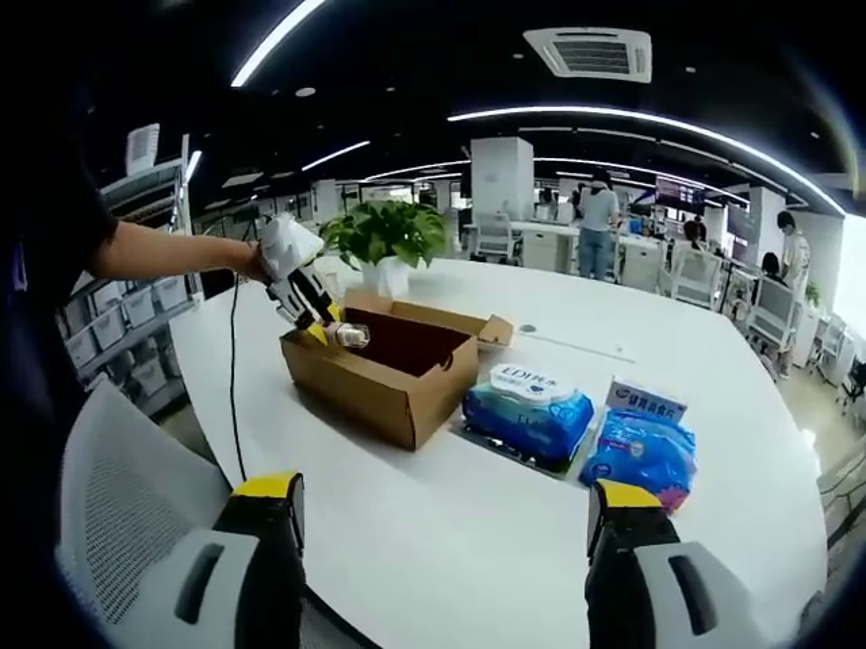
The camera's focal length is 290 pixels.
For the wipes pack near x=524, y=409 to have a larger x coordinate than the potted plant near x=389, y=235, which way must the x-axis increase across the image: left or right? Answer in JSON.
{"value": "right"}
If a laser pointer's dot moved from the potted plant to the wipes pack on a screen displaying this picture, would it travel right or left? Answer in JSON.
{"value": "right"}
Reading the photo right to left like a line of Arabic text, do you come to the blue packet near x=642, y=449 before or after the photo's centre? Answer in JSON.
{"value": "before"}
